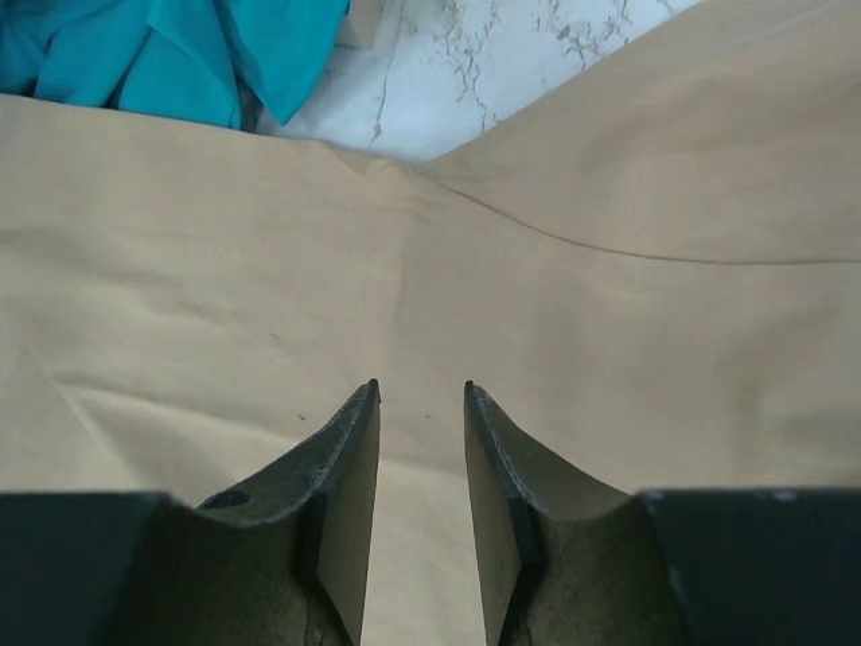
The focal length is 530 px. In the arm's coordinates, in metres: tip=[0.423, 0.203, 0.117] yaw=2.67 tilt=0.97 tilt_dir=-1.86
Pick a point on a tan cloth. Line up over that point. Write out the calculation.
Tan cloth: pixel (632, 261)
Where the gripper would land: (476, 384)
Offset right in the picture ≈ 0.070 m
Offset up in the picture ≈ 0.052 m
Picture right, in the arm's axes = (cos(yaw), sin(yaw)) = (cos(2.67), sin(2.67)) = (-0.891, 0.454)
Picture up, in the arm's axes = (-sin(yaw), cos(yaw)) = (-0.454, -0.891)
Move = offset right × picture right + offset up × picture up = 0.070 × (-0.891, 0.454) + 0.052 × (-0.454, -0.891) = (-0.086, -0.015) m
Target = tip + move = (0.423, 0.203) + (-0.086, -0.015) = (0.337, 0.188) m
Distance to move = √((-0.086)² + (-0.015)²) = 0.087 m
Lined up already (within 0.02 m)? 0.087 ≥ 0.02, so no
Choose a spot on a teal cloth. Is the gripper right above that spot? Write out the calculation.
Teal cloth: pixel (178, 59)
Where the gripper would land: (476, 384)
Offset right in the picture ≈ -0.130 m
Offset up in the picture ≈ 0.150 m
Picture right, in the arm's axes = (cos(yaw), sin(yaw)) = (cos(2.67), sin(2.67)) = (-0.891, 0.454)
Picture up, in the arm's axes = (-sin(yaw), cos(yaw)) = (-0.454, -0.891)
Move = offset right × picture right + offset up × picture up = -0.130 × (-0.891, 0.454) + 0.150 × (-0.454, -0.891) = (0.048, -0.193) m
Target = tip + move = (0.423, 0.203) + (0.048, -0.193) = (0.471, 0.010) m
Distance to move = √(0.048² + (-0.193)²) = 0.199 m
Lined up (within 0.02 m)? 0.199 ≥ 0.02, so no
